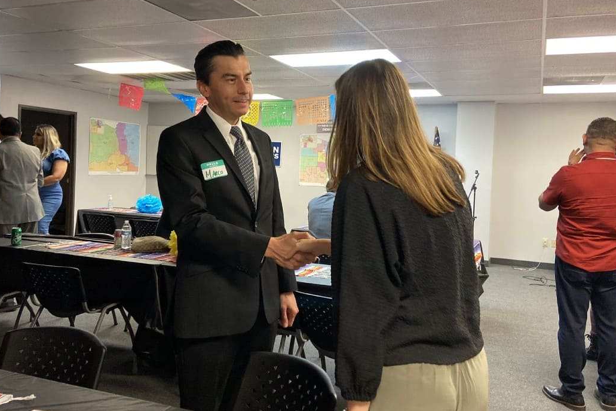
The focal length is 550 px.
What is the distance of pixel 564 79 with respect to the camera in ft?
20.4

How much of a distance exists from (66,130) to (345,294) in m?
8.78

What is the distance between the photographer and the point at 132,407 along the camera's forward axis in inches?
54.8

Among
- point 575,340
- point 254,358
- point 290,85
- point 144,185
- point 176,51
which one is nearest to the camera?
point 254,358

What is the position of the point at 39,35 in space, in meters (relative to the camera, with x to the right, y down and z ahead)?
(-2.48, -1.57, 5.04)

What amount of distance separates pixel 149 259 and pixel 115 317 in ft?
4.74

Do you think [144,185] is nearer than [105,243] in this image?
No

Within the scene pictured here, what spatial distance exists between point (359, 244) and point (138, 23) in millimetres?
3952

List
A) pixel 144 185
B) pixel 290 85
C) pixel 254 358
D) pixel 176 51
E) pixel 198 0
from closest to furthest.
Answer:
1. pixel 254 358
2. pixel 198 0
3. pixel 176 51
4. pixel 290 85
5. pixel 144 185

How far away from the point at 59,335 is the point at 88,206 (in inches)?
308

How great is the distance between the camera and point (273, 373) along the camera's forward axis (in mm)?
1611

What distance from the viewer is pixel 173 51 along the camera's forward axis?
17.9 feet

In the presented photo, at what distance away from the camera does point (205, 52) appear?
174 centimetres

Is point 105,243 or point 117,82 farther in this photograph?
point 117,82

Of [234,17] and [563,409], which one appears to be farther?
[234,17]

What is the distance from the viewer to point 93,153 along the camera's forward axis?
358 inches

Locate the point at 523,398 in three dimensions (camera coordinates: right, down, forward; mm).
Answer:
(1319, 1184, 3345)

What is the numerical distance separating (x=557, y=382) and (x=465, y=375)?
294 centimetres

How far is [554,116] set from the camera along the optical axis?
8171 millimetres

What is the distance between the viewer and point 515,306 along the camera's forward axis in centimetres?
577

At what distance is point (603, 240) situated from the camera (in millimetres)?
3072

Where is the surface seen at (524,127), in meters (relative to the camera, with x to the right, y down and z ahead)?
(3.29, -1.18, 8.35)

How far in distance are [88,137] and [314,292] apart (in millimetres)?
7098
